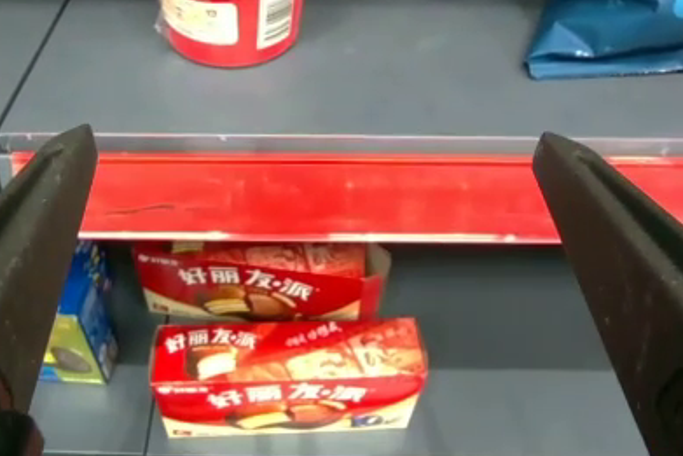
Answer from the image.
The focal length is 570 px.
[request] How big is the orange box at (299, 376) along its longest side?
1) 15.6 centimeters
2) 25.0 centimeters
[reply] 2
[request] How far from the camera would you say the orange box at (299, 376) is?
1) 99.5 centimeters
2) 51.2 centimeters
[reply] 2
